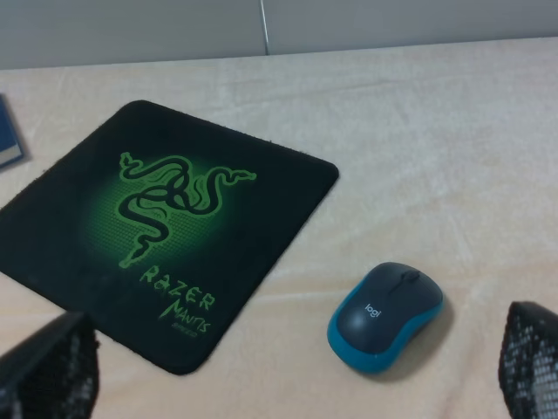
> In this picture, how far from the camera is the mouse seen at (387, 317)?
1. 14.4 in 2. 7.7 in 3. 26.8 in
1. 14.4 in
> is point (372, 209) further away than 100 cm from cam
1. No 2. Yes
1. No
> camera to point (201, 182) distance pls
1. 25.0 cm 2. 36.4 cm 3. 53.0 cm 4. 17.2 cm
3. 53.0 cm
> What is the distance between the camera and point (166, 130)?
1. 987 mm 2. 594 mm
2. 594 mm
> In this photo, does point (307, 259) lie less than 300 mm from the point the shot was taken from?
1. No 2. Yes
1. No
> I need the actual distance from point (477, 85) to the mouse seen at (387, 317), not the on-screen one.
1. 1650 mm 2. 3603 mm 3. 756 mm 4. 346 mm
4. 346 mm
